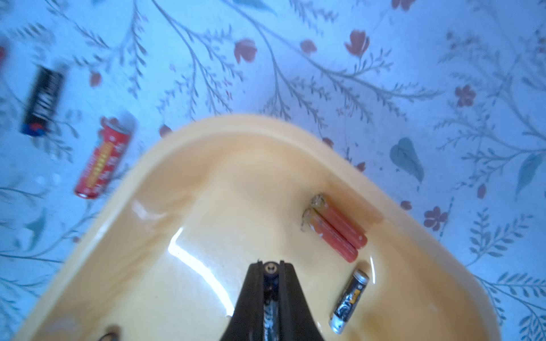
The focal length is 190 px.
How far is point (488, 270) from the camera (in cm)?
14.2
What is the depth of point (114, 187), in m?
0.137
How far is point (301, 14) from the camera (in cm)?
12.7
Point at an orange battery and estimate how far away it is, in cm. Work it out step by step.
Position in the image: (321, 203)
Edges: (314, 196), (365, 244)
Size in pixels = √((365 - 314)² + (244 - 196)²) = 70 px
Physical size ≈ 4.5 cm
Depth = focal length × physical size / size in pixels = 190 × 4.5 / 70 = 12.2 cm
